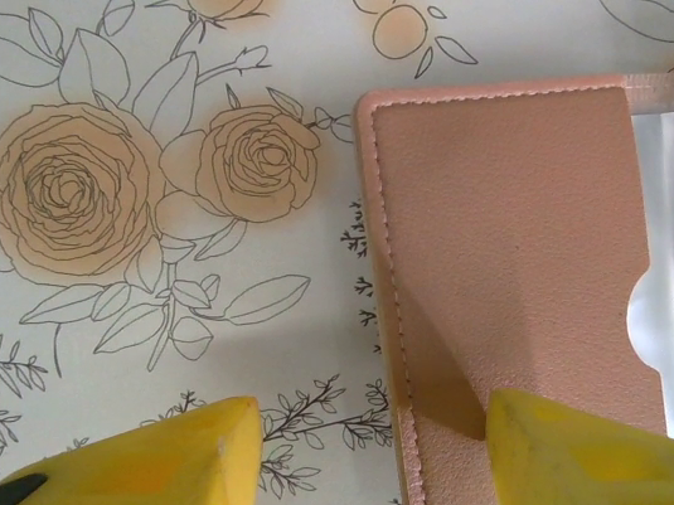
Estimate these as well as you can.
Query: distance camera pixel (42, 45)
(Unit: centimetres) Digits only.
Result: 10.9
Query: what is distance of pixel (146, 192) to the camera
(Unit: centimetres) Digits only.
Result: 11.1
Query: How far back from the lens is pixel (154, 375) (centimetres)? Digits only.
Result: 11.4
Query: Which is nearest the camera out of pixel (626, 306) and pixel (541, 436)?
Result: pixel (541, 436)
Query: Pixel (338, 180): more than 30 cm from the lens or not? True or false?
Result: false
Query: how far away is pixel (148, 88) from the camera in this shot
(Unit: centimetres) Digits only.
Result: 10.9
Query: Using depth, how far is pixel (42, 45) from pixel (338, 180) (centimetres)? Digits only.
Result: 7.1
